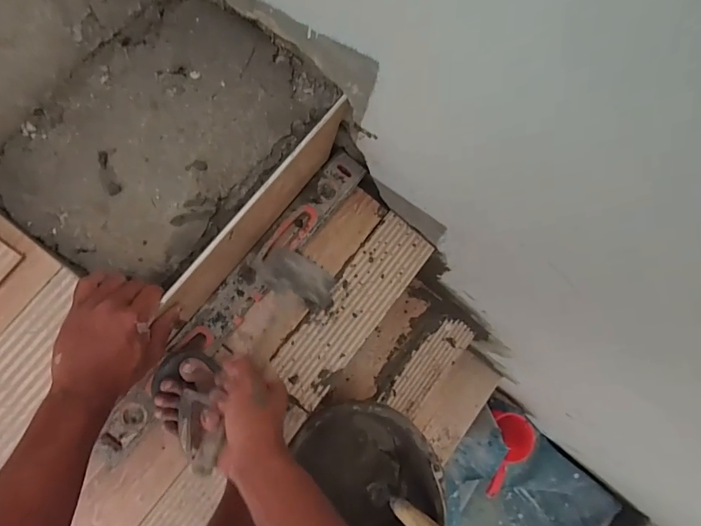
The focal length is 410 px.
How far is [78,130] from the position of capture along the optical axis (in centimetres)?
45.5

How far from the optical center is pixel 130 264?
17.70 inches

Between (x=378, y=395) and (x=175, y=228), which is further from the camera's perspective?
(x=378, y=395)

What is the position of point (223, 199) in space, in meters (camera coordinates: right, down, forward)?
(-0.156, -0.078, 0.491)

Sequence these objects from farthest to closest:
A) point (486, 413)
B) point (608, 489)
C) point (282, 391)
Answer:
point (608, 489), point (486, 413), point (282, 391)

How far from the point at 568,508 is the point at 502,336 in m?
1.328

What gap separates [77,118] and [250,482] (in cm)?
44.1

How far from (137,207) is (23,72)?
17.1 cm

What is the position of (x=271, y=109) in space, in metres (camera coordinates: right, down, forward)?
(-0.098, -0.189, 0.498)

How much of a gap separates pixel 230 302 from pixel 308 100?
12.27 inches

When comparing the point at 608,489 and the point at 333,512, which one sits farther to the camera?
the point at 608,489

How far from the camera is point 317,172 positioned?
659mm

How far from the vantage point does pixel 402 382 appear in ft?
2.965

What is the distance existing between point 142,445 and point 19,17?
0.552 meters

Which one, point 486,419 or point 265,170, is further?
point 486,419

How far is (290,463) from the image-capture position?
0.372m

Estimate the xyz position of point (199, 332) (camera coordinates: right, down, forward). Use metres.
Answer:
(-0.228, 0.105, 0.603)

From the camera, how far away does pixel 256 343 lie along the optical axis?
64.2cm

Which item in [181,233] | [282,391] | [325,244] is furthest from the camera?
[325,244]

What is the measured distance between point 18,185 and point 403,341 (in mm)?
733

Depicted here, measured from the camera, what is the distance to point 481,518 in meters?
1.690

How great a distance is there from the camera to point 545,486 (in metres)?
1.670

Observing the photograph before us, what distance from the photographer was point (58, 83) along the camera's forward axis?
1.454 ft
